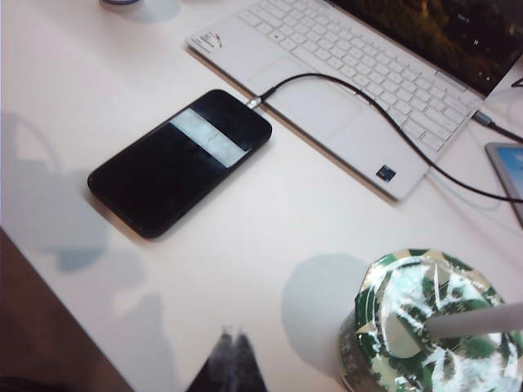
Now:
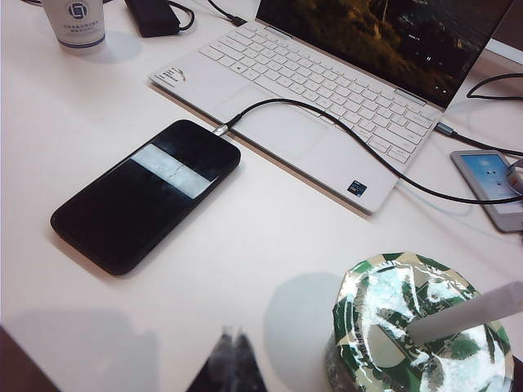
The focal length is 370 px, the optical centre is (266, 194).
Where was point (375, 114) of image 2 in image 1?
[413, 97]
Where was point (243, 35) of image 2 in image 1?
[283, 0]
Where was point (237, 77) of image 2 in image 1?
[274, 46]
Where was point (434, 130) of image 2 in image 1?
[472, 118]
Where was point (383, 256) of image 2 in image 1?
[409, 251]
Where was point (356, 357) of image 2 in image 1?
[374, 346]
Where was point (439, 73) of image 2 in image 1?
[485, 58]
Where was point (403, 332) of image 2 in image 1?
[421, 326]
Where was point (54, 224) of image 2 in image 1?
[90, 185]
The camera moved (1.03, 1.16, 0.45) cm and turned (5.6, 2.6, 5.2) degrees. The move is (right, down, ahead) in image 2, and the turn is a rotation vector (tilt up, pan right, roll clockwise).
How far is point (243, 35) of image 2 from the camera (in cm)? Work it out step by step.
Same point in image 1: (283, 0)
Lens distortion: small
With the camera's turn undone = (283, 0) rotated by (-5.6, -2.6, -5.2) degrees = (251, 44)
Disparity in y = 44 - 35 = 9 px, too small to triangulate
Depth by eye ≈ 51.4 cm
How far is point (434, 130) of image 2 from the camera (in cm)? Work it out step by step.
Same point in image 1: (472, 118)
Lens distortion: small
With the camera's turn undone = (472, 118) rotated by (-5.6, -2.6, -5.2) degrees = (442, 140)
Disparity in y = 140 - 130 = 10 px
Pixels from centre = 140 - 194 = -54 px
Depth = (focal length × move down - pixels from centre × move ahead) / disparity = (370 × 1.16 - (-54) × 0.45) / 10 = (429.2 - (-24.3)) / 10 = 453.5 / 10 = 45.4 cm
